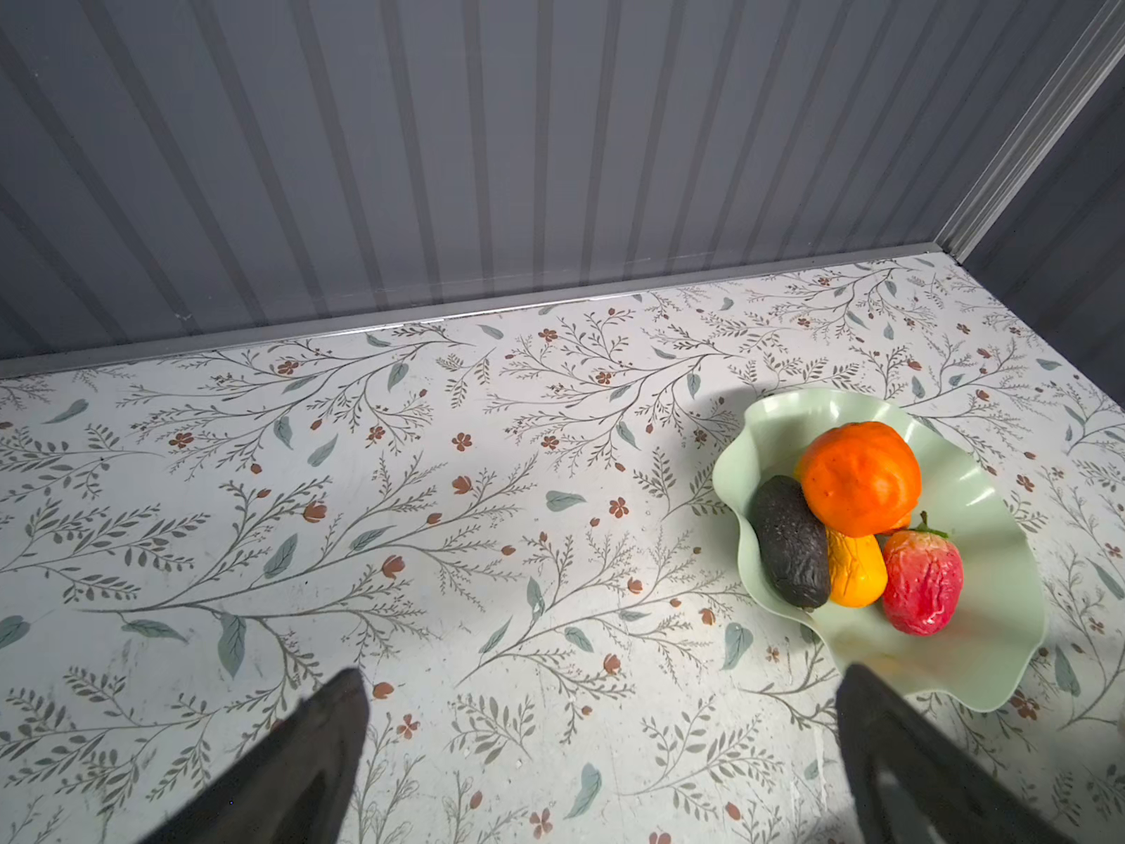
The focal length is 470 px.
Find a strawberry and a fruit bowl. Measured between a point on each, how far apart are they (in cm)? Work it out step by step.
Strawberry: pixel (925, 572), depth: about 32.9 cm
Fruit bowl: pixel (972, 660), depth: about 30.1 cm
Gap in the image plane: about 4.5 cm
Depth gap = 32.9 - 30.1 = 2.8 cm
Straight-line distance = sqrt(gap in the image plane^2 + depth gap^2) = sqrt(4.5^2 + 2.8^2) = 5.3 cm
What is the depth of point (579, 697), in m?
0.304
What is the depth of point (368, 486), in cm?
36.8
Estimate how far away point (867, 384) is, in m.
0.507
